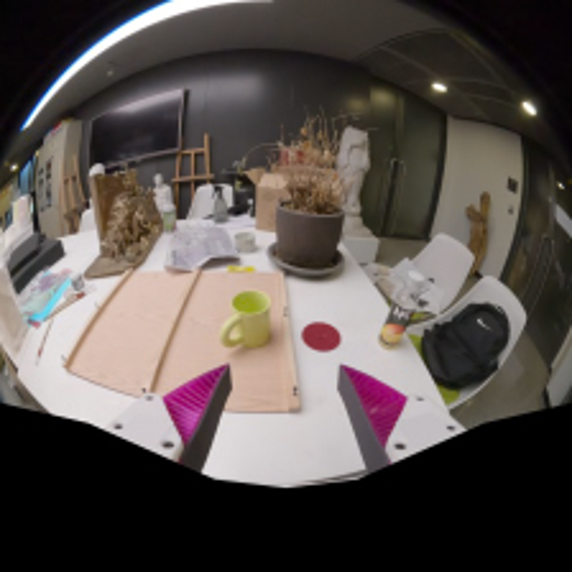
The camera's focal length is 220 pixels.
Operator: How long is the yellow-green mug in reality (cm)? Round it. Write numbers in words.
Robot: eleven centimetres
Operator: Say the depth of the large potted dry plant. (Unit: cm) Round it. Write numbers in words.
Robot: sixty-three centimetres
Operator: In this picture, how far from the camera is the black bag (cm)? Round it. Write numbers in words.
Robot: sixty-four centimetres
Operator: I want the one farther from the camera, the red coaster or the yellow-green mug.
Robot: the red coaster
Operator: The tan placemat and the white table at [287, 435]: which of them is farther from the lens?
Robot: the tan placemat
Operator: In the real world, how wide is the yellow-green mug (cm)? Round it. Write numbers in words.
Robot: seven centimetres
